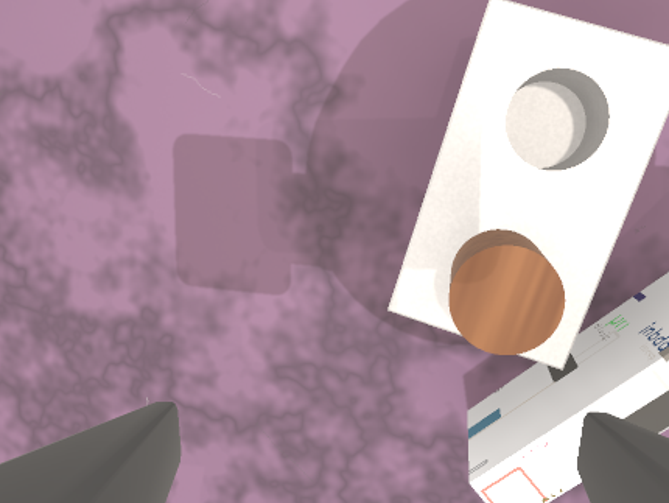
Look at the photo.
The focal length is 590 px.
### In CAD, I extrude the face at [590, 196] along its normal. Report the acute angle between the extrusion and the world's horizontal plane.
90°.

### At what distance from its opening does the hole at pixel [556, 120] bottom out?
0.021 m.

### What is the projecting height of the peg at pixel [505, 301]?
0.021 m.

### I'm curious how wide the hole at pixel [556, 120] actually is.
0.019 m.

